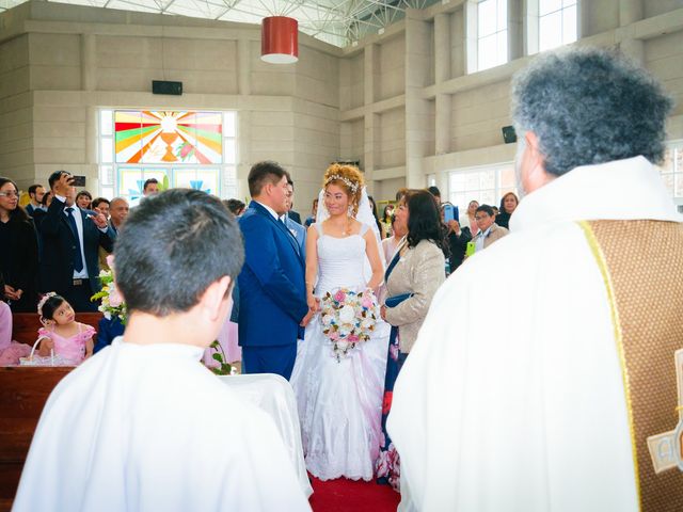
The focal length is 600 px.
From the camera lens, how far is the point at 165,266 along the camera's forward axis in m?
1.13

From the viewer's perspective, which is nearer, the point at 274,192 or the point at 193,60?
the point at 274,192

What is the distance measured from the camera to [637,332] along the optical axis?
4.06ft

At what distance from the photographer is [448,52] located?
49.5 ft

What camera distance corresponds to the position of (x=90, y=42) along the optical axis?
1503cm

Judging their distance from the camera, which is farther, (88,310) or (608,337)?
(88,310)

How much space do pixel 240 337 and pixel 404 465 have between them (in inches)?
102

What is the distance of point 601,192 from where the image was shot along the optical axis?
48.9 inches

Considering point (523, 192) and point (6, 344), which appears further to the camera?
point (6, 344)

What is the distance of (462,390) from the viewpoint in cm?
122

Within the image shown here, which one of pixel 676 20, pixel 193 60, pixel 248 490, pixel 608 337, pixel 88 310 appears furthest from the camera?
pixel 193 60

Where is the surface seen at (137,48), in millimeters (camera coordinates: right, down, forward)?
(-5216, -5297, 15383)

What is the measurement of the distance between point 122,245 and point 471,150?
45.3ft

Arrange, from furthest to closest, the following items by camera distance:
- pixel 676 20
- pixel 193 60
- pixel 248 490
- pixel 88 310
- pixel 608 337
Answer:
pixel 193 60, pixel 676 20, pixel 88 310, pixel 608 337, pixel 248 490

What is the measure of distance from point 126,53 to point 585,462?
53.5ft

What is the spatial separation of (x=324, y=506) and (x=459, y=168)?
1214 cm

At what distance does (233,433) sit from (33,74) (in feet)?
54.1

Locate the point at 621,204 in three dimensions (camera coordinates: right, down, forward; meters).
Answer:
(0.58, -0.11, 1.26)

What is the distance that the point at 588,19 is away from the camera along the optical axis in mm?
12062

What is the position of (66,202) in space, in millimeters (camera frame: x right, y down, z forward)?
(-2702, -530, 5926)

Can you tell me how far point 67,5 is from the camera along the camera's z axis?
49.7 ft

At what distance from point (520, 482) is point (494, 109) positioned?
13.9 m

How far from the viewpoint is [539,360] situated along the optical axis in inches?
46.2
